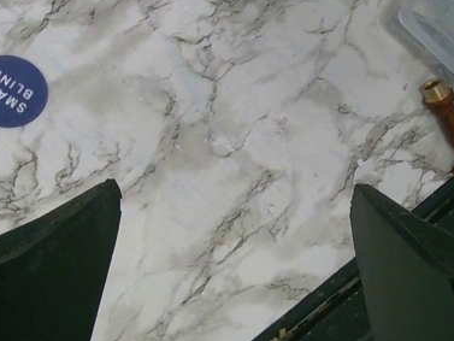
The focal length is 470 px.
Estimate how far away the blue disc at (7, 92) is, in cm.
31.1
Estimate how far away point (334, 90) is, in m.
0.407
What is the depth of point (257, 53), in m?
0.377
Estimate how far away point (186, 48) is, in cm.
35.5
